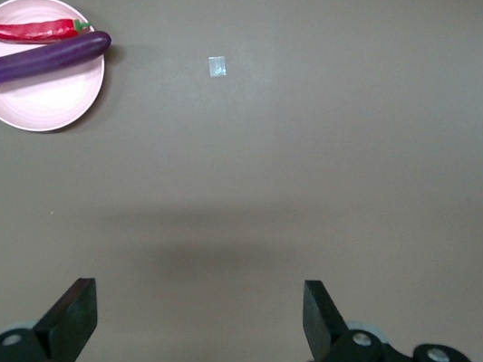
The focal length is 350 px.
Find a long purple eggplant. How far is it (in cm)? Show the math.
Pixel: (69, 52)
Edges: (20, 53), (26, 77)
Span in the image = sqrt((26 - 20)^2 + (77 - 53)^2) = 25 px
Actual span: about 3.4 cm
Distance from the camera = focal length * actual span / span in the image = 350 * 3.4 / 25 = 47.6 cm
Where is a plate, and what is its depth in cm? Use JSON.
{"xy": [44, 102], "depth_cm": 54.3}
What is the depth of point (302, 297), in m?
0.584
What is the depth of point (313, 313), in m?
0.131
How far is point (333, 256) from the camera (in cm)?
58.0
